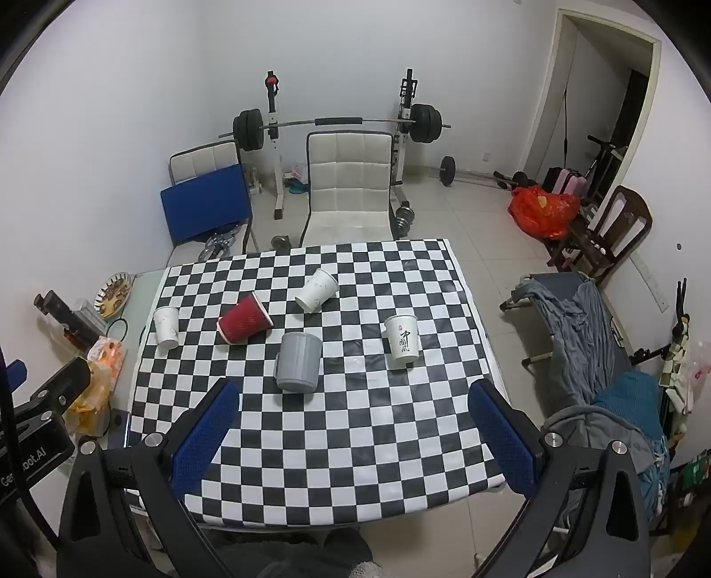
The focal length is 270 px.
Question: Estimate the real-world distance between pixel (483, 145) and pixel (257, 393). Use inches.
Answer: 116.9 inches

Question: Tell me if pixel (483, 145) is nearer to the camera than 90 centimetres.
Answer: no

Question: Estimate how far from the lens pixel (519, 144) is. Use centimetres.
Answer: 225.3 centimetres

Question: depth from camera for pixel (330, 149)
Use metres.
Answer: 1.186 metres

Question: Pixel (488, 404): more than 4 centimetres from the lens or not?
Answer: yes

